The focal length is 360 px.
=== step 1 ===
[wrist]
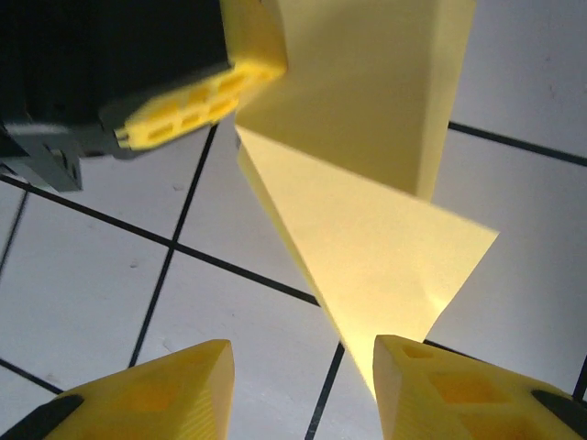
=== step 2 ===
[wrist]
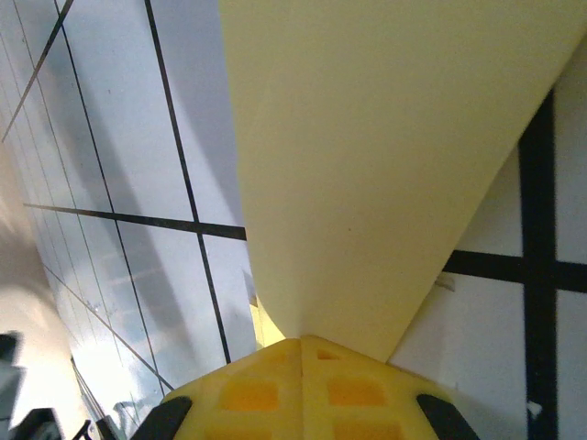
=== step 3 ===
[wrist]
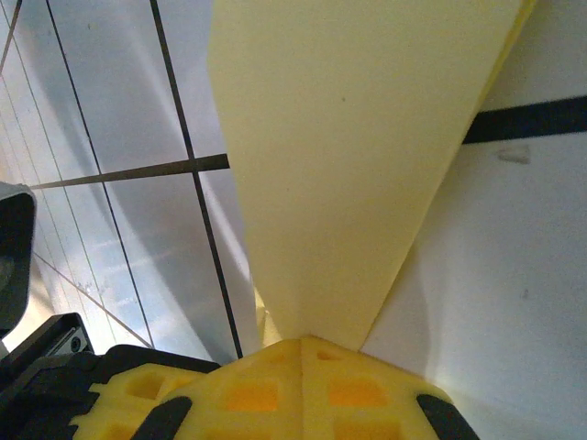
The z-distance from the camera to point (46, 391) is 100 millimetres.
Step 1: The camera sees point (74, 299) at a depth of 202 millimetres.
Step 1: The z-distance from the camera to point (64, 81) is 91 millimetres.
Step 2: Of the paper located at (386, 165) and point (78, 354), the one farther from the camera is point (78, 354).
